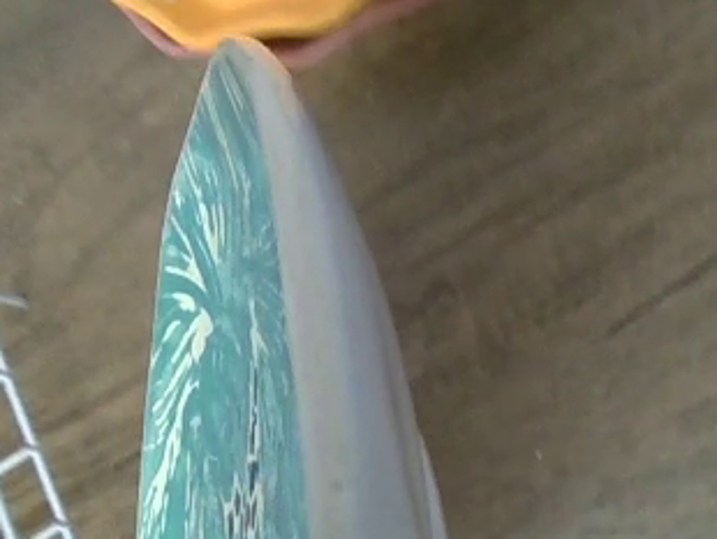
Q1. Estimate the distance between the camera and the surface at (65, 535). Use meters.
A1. 0.342

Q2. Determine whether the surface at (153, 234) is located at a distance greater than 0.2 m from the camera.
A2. Yes

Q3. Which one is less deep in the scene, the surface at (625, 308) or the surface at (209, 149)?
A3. surface at (209, 149)

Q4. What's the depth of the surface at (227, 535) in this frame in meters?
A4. 0.180

